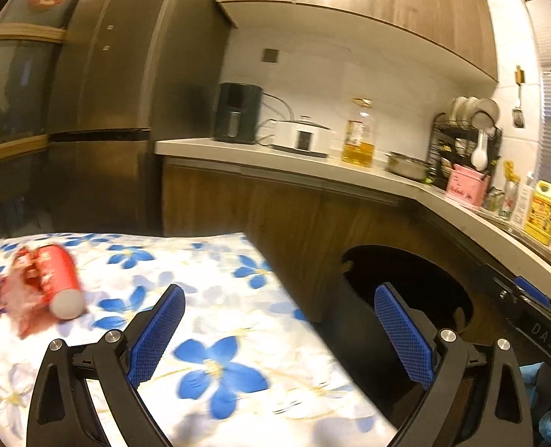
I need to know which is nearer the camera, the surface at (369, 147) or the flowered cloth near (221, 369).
The flowered cloth near (221, 369)
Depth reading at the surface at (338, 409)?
17 cm
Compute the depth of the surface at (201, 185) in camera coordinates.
83 cm
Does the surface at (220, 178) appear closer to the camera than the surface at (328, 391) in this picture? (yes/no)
No
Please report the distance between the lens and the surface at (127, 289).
27 cm
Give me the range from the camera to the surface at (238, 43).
108 cm
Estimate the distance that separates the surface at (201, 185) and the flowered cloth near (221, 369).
73 cm
